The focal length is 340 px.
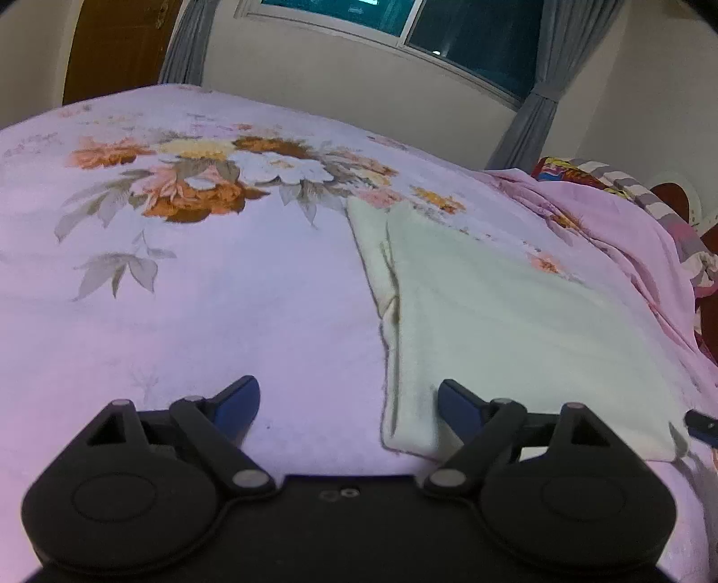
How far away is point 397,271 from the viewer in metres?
0.247

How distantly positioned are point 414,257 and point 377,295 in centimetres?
8.0

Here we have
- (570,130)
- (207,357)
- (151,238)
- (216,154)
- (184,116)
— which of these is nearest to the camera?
(207,357)

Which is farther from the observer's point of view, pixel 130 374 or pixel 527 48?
pixel 527 48

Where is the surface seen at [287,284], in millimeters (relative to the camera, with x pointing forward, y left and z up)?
(194, 37, 11)

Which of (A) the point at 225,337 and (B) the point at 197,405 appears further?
(A) the point at 225,337

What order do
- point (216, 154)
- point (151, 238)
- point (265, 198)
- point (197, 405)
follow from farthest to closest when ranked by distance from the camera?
1. point (216, 154)
2. point (265, 198)
3. point (151, 238)
4. point (197, 405)

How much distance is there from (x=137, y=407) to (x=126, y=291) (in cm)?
7.1

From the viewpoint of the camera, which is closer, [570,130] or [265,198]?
[265,198]

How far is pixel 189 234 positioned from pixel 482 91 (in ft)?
5.775

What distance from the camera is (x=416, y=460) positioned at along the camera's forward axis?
0.418ft

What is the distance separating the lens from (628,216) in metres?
0.595

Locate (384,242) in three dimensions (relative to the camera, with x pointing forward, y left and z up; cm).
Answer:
(28.2, -2.9, 5.2)

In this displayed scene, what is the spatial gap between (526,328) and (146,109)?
700mm

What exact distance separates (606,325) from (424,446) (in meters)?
0.365

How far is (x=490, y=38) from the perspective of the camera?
1211 mm

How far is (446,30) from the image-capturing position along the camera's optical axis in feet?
3.975

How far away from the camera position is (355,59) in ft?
4.246

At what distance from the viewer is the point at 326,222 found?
0.280 m

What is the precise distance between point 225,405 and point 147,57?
77.77 inches

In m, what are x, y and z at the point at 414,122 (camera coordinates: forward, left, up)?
(1.483, -0.320, 0.914)

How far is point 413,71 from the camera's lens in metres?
1.331

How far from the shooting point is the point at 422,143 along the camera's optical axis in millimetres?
1544
